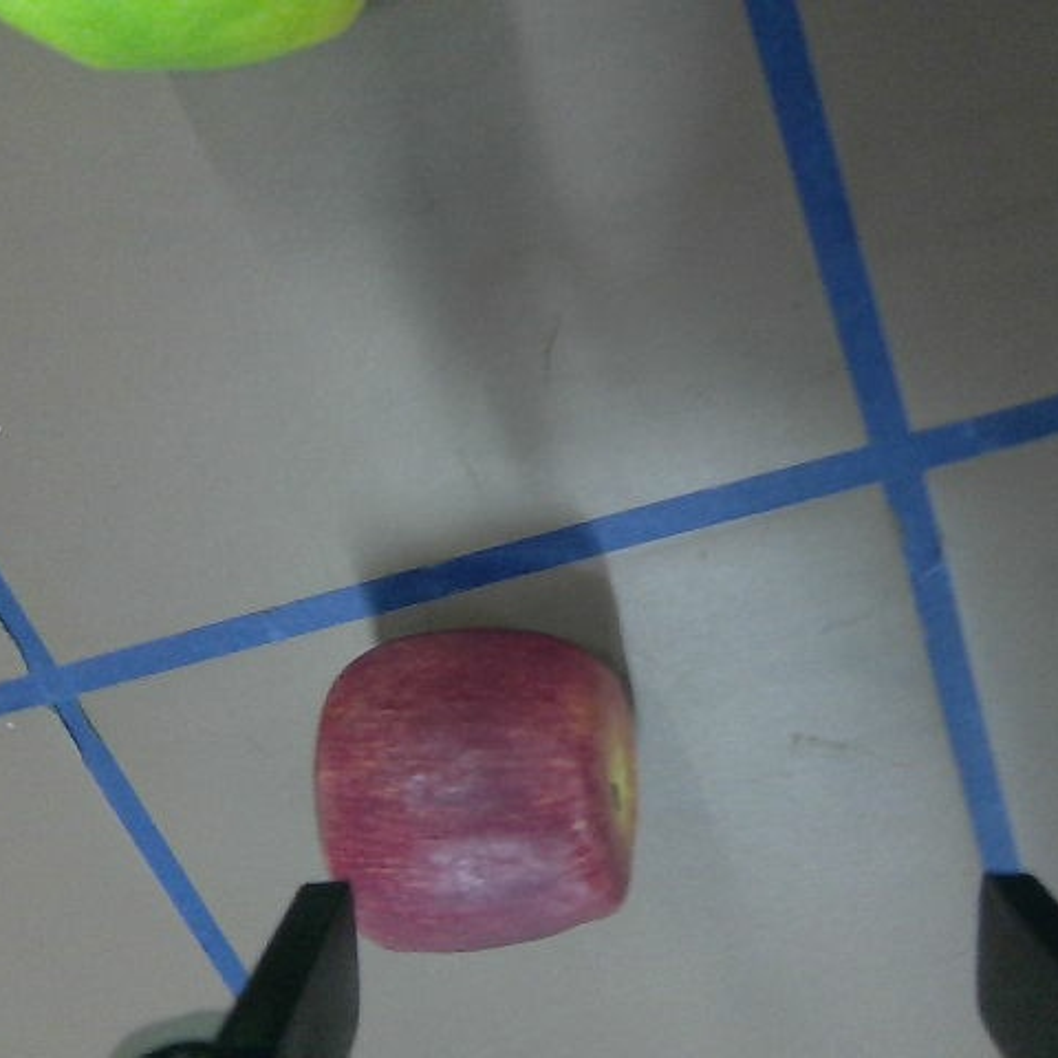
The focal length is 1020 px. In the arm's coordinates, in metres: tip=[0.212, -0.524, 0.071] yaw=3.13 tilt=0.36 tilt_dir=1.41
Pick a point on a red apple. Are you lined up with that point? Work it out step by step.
Red apple: at (474, 748)
Where the gripper would land: (653, 614)
Error right in the image ≈ -0.038 m
Error up in the image ≈ -0.012 m
Image right, in the arm's axes = (cos(yaw), sin(yaw)) = (cos(3.13), sin(3.13)) = (-1.000, 0.012)
Image up, in the arm's axes = (-sin(yaw), cos(yaw)) = (-0.012, -1.000)
Move = error right × image right + error up × image up = -0.038 × (-1.000, 0.012) + (-0.012) × (-0.012, -1.000) = (0.038, 0.012) m
New position = tip + move = (0.212, -0.524) + (0.038, 0.012) = (0.250, -0.512) m
Length of the move = √(0.038² + 0.012²) = 0.040 m
Lined up (within 0.02 m)? 0.040 ≥ 0.02, so no
